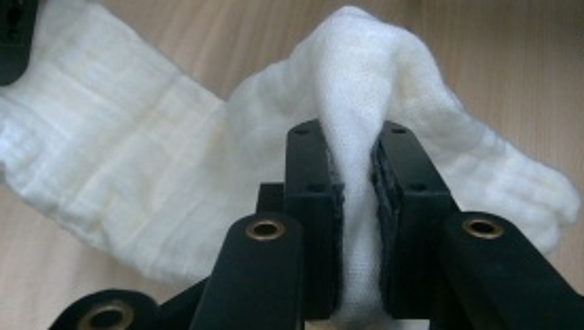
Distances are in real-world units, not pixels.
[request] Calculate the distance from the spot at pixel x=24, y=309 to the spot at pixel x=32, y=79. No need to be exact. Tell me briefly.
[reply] Roughly 11 cm in a straight line.
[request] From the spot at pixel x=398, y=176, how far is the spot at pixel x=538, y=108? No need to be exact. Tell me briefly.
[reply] About 22 cm, straight-line.
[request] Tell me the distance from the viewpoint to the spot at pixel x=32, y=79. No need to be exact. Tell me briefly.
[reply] Close to 16 cm.
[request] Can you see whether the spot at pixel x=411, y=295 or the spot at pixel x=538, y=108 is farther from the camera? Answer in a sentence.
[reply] I think the spot at pixel x=538, y=108.
